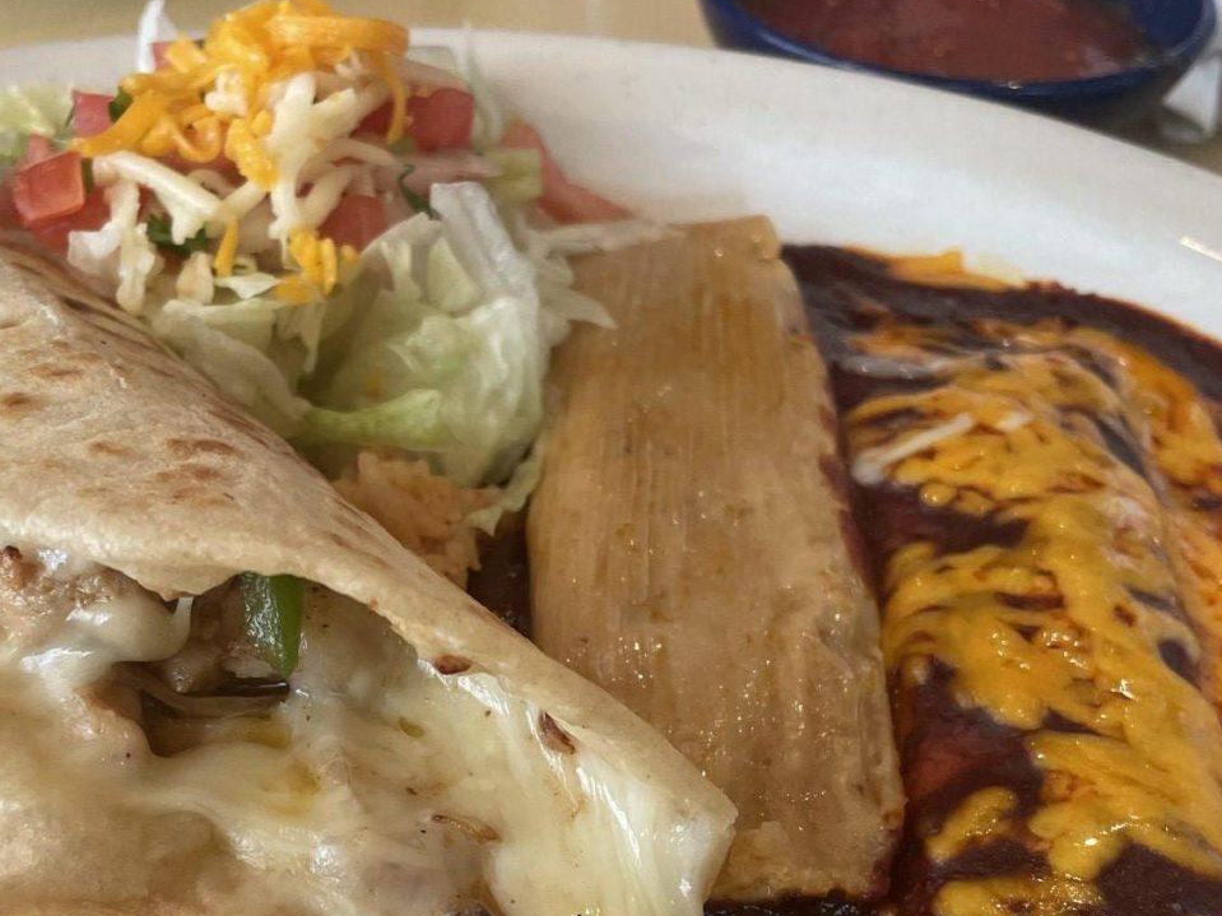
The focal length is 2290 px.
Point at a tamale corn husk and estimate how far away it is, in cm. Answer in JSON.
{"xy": [723, 556], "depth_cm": 33.9}
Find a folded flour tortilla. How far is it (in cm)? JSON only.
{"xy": [36, 747], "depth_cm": 26.7}
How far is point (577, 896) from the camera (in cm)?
27.2
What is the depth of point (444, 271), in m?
0.373
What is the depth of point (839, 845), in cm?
30.0
